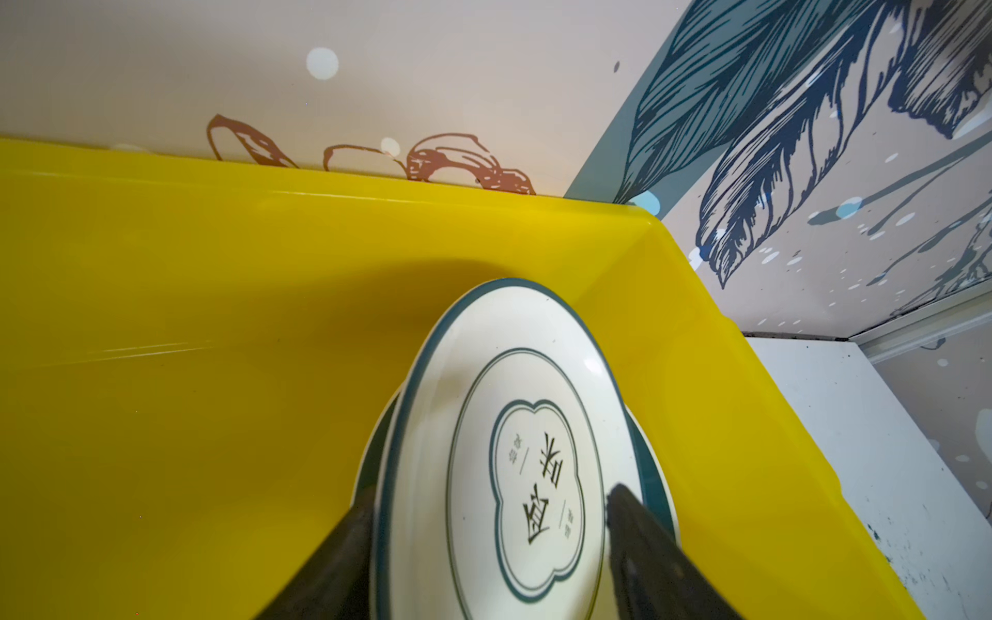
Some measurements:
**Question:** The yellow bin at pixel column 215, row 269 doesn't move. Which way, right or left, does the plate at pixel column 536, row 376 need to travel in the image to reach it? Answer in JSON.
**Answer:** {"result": "left"}

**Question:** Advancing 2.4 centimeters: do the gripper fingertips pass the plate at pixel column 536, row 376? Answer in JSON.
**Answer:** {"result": false}

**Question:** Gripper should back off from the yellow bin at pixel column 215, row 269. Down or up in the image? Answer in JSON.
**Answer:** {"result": "down"}

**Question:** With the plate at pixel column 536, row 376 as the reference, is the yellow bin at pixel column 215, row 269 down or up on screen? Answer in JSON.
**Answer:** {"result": "up"}

